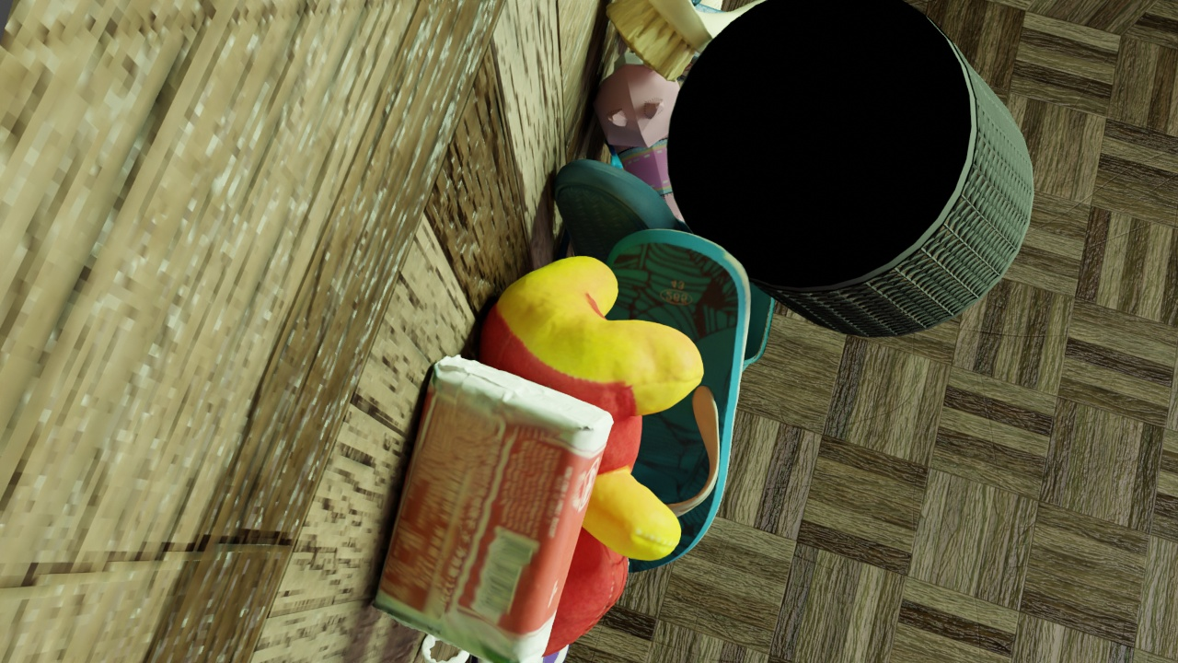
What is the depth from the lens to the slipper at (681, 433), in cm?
52.8
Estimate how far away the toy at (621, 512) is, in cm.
44.2
